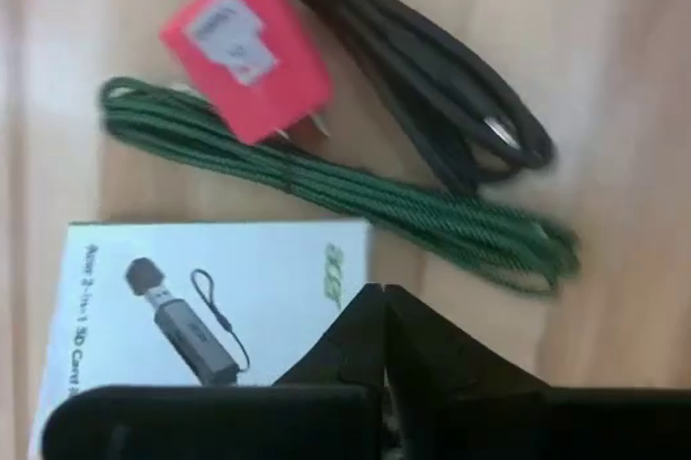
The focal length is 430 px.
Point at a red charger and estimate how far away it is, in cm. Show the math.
Location: (249, 60)
Opposite edges: (199, 92), (300, 22)
Apparent size = sqrt((300 - 199)^2 + (92 - 22)^2) = 123 px
Actual size ≈ 3.5 cm
Depth = focal length * actual size / apparent size = 430 * 3.5 / 123 = 12.2 cm
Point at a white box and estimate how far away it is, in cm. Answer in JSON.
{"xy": [207, 320], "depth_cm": 14.5}
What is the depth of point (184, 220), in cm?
17.1
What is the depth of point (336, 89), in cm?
15.1
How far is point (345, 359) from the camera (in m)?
0.07
